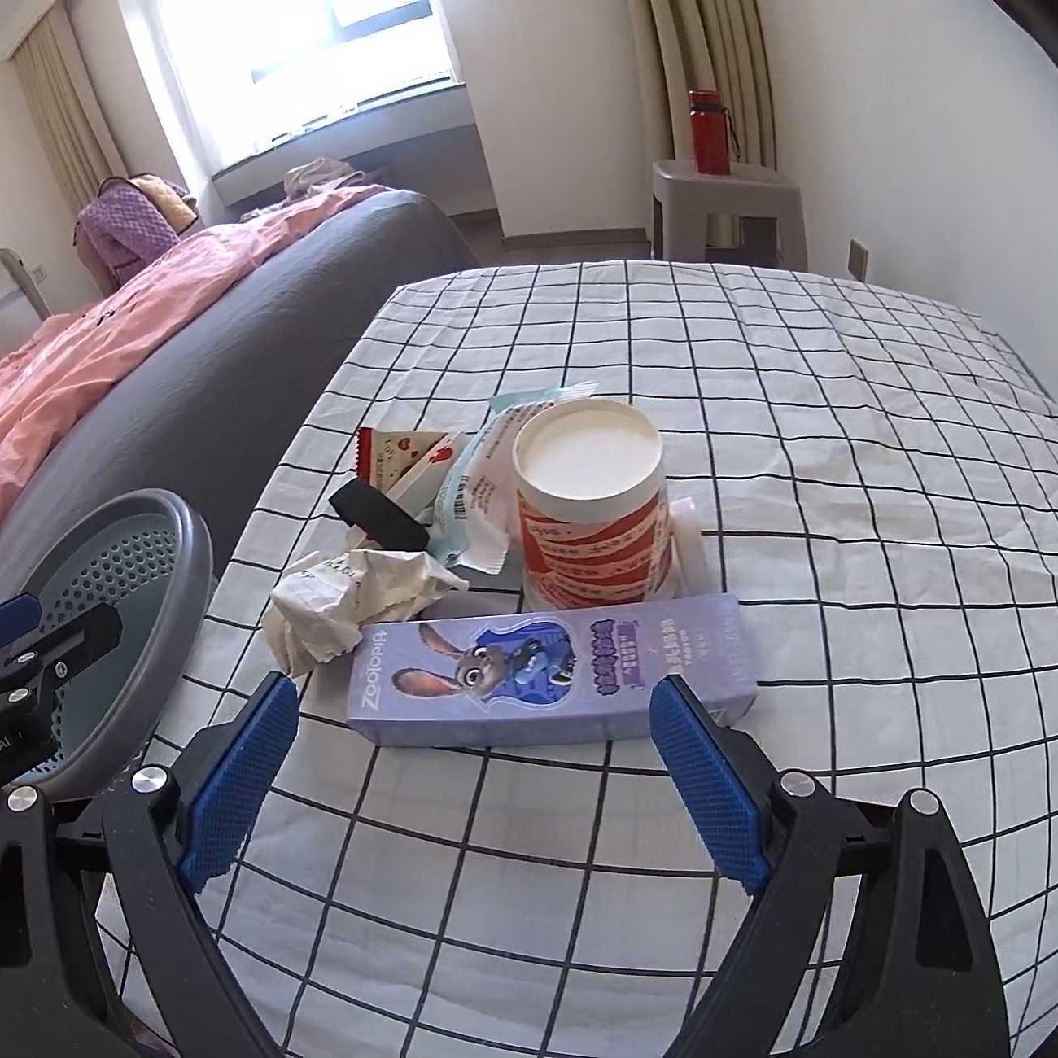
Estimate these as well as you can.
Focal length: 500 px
Operator: the red-and-white paper cup broader than 0.03 metres
Return a boolean.
Robot: True
Operator: Would the purple rabbit-print box make it through a 0.039 metres-wide passage? Return a boolean.
Robot: False
Operator: Please report the distance between the lens and the red-and-white paper cup. (Unit: m)
Robot: 0.163
Operator: Before I go further, how long is the red-and-white paper cup? (Unit: m)
Robot: 0.078
Operator: Distance, the purple rabbit-print box at (557, 677) to the red-and-white paper cup at (589, 461)? (Unit: m)
Robot: 0.075
